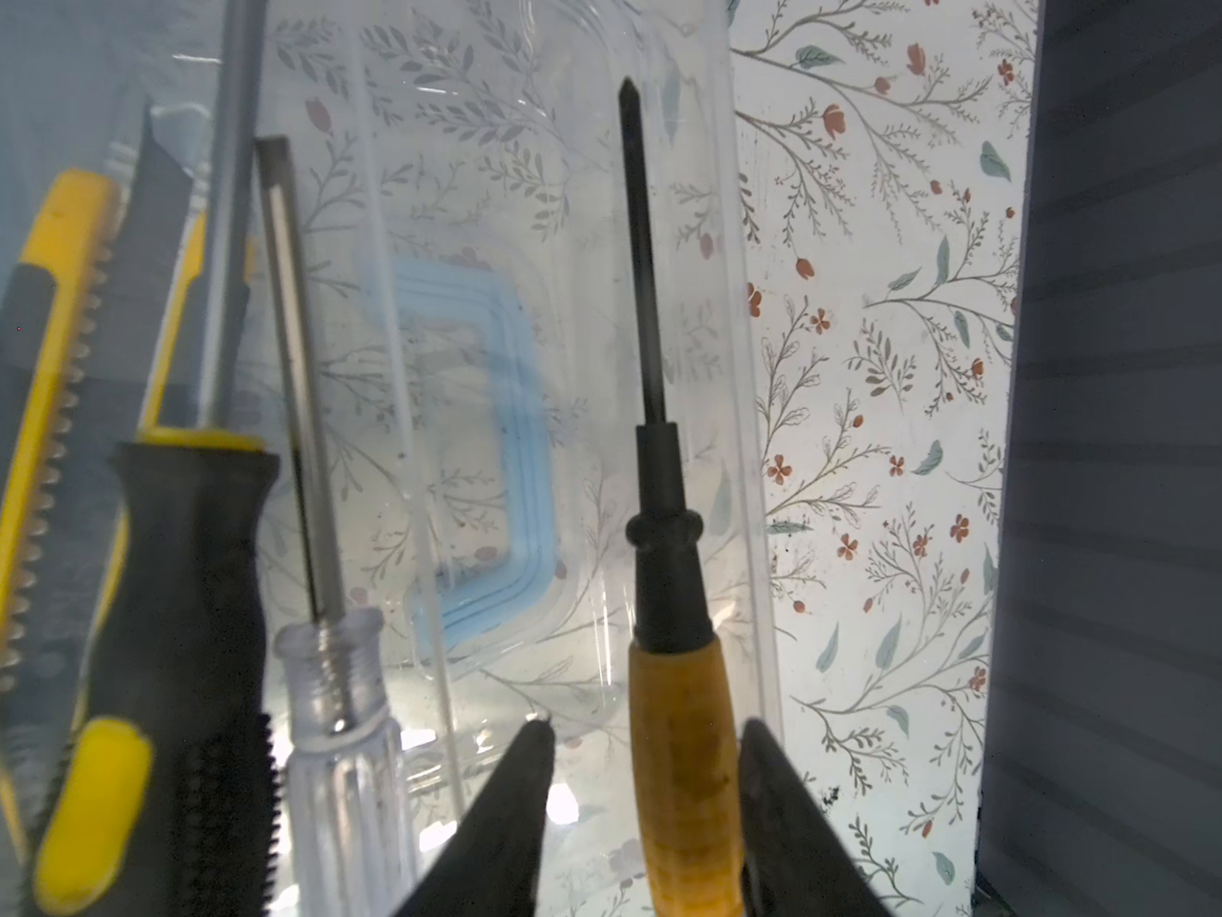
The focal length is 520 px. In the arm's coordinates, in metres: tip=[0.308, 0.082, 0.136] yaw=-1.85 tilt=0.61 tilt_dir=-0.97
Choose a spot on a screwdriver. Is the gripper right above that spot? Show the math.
Screwdriver: at (697, 818)
Where the gripper would land: (632, 739)
Error right in the image ~ 0.010 m
Error up in the image ~ -0.013 m
Image right, in the arm's axes = (cos(yaw), sin(yaw)) = (cos(-1.85), sin(-1.85)) = (-0.276, -0.961)
Image up, in the arm's axes = (-sin(yaw), cos(yaw)) = (0.961, -0.276)
Move = error right * image right + error up * image up = 0.010 * (-0.276, -0.961) + (-0.013) * (0.961, -0.276) = (-0.015, -0.006) m
New position = tip + move = (0.308, 0.082) + (-0.015, -0.006) = (0.293, 0.076) m
Distance to move = sqrt((-0.015)**2 + (-0.006)**2) = 0.016 m
Lined up (within 0.02 m)? 0.016 < 0.02, so yes
